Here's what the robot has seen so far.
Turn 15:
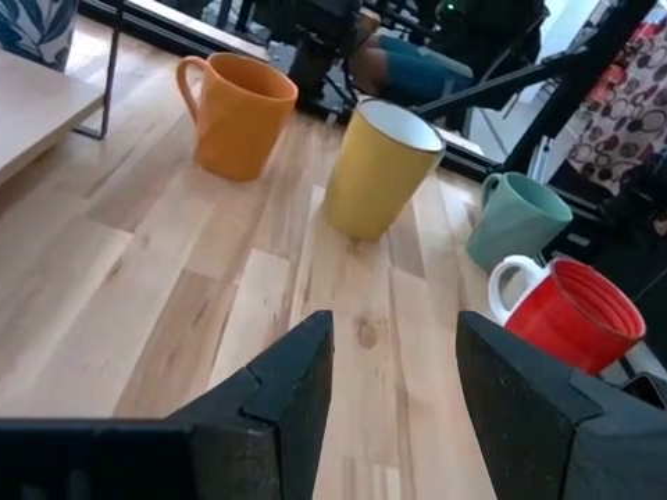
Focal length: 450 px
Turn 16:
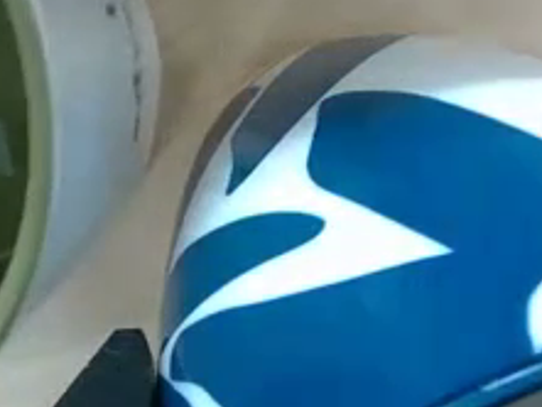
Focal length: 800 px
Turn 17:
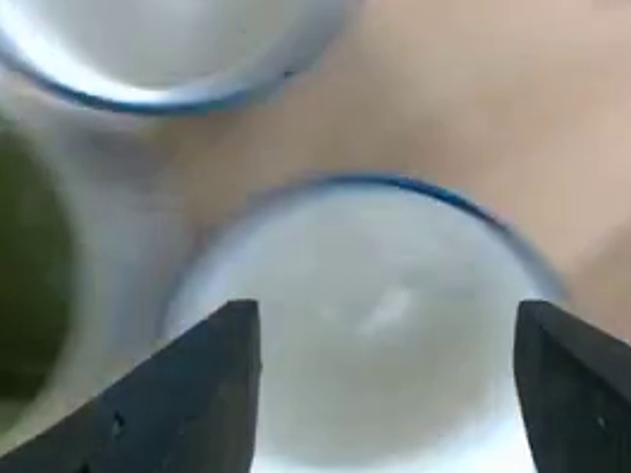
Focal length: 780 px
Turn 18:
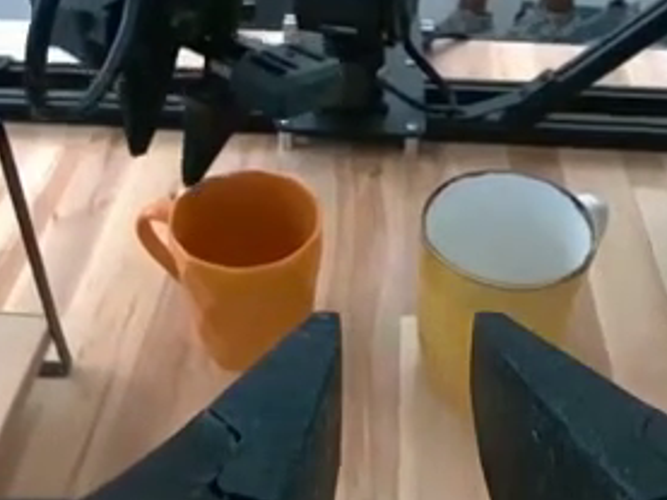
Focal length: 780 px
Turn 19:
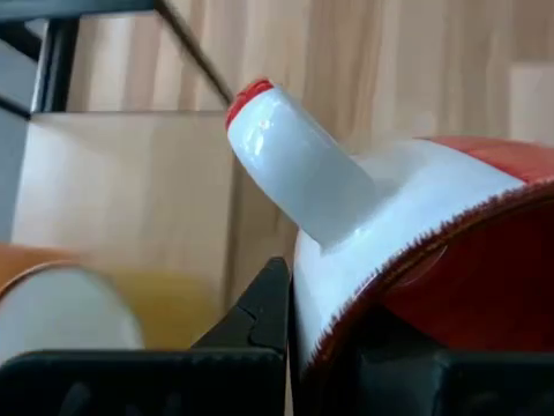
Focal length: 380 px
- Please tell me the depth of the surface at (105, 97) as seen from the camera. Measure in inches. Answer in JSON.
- {"estimate_in": 14.5}
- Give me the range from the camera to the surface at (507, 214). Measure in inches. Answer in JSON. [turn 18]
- {"estimate_in": 16.9}
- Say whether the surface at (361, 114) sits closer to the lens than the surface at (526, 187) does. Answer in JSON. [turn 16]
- {"estimate": false}
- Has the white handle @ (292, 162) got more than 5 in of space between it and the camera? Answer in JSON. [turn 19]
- {"estimate": false}
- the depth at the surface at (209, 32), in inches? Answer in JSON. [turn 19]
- {"estimate_in": 14.0}
